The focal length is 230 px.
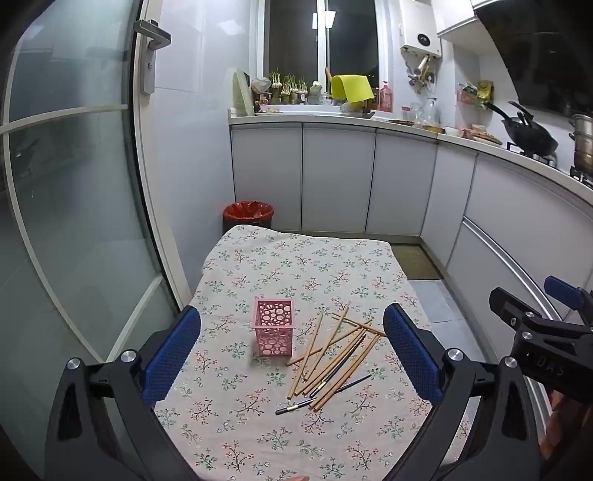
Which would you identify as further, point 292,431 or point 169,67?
point 169,67

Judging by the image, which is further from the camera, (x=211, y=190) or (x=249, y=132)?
(x=249, y=132)

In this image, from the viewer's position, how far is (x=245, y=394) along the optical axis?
0.348m

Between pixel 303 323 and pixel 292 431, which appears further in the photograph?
pixel 303 323

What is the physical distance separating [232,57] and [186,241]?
3.536ft

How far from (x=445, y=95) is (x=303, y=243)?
1.615m

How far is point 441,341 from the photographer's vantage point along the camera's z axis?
743 mm

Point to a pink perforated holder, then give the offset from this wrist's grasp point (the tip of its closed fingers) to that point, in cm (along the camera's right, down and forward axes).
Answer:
[274,328], offset (-3.0, 11.1, 25.0)

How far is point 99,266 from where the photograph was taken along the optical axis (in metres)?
0.268

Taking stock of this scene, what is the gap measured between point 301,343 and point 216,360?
0.187 metres

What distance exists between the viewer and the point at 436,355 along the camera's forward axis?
0.068 metres

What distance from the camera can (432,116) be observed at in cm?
123.2

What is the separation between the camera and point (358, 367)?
39.9 cm

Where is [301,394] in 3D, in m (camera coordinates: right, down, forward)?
(0.016, 0.273, 0.353)

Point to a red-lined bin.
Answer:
(248,214)

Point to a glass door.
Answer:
(67, 192)

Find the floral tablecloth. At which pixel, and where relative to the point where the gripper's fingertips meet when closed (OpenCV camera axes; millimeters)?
[259,266], offset (-98, 33, 560)

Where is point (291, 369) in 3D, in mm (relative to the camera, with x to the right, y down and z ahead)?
(-1, 245, 403)

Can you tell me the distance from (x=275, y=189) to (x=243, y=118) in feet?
1.480

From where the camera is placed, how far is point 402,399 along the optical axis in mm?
319

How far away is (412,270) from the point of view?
118.3cm
